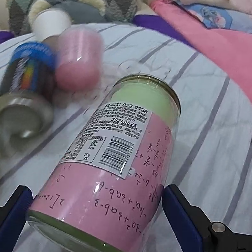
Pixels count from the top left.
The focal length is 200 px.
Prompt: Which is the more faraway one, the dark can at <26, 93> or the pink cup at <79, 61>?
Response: The pink cup

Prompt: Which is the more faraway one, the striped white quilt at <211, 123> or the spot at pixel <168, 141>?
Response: The striped white quilt at <211, 123>

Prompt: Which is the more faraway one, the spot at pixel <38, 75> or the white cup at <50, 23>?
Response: The white cup at <50, 23>

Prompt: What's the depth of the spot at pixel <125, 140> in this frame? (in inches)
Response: 4.1 in

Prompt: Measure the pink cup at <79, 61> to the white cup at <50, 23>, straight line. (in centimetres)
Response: 12.9 cm

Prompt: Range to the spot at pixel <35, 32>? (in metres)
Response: 0.278 m

